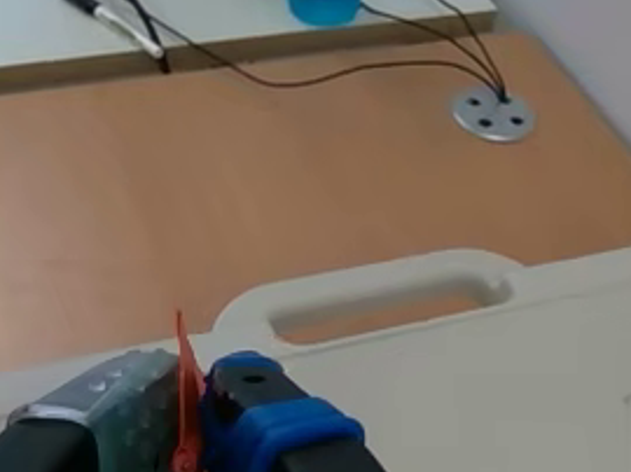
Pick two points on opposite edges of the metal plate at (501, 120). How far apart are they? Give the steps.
True span ≈ 7.1 cm
Edge pixels: (458, 96), (529, 132)
Span in the image = √((529 - 458)² + (132 - 96)²) = 80 px
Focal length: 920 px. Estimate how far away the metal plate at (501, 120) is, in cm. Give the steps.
Distance = focal length × true span / span in the image = 920 × 7.1 / 80 = 81.7 cm
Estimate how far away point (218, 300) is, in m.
0.643
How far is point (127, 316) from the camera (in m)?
0.628
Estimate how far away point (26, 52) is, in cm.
78.9
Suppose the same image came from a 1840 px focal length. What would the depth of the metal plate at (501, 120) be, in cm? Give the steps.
Distance = focal length × true span / span in the image = 1840 × 7.1 / 80 = 163.3 cm
